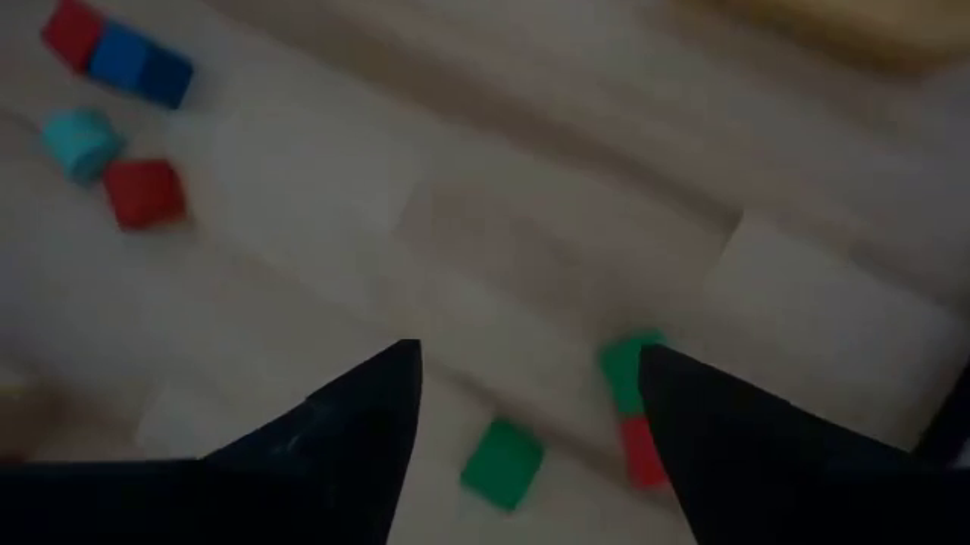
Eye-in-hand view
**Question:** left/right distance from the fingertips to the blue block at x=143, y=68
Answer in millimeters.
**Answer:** The left/right gap between the gripper fingers and the blue block at x=143, y=68 measures 192 mm to the left.

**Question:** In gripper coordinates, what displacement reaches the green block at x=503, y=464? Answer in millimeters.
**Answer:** Using the gripper's own axes, the move from the fingertips to the green block at x=503, y=464 is 4 mm to the left, 113 mm down and 95 mm forward.

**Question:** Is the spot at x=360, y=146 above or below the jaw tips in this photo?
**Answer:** The spot at x=360, y=146 appears above the jaw tips in the photo.

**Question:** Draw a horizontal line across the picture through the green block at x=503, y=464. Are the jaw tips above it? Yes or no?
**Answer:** Yes.

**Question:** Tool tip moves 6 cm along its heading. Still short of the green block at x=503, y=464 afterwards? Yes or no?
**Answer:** yes

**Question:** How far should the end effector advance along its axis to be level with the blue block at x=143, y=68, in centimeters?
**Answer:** Looking down the gripper's axis, the fingertips are behind the blue block at x=143, y=68 by 18.2 cm.

